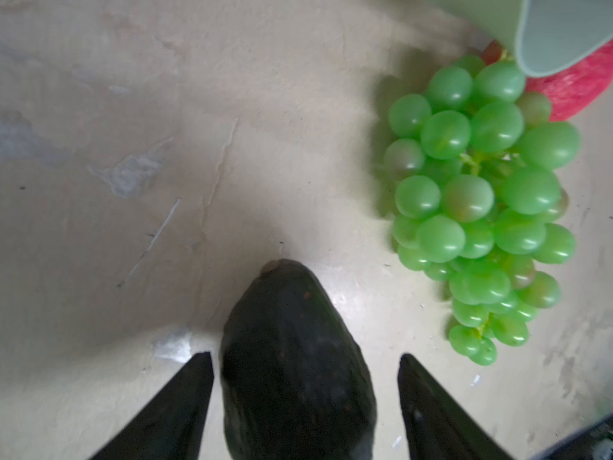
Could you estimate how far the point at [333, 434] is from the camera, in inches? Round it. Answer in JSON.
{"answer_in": 3}

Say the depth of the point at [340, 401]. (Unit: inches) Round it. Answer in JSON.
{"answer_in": 3}

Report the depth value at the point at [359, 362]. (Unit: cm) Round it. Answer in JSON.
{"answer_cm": 10}

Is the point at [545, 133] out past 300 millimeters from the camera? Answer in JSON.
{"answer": false}

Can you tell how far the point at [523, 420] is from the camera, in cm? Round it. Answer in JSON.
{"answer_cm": 25}

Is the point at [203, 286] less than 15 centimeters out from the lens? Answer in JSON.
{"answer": true}

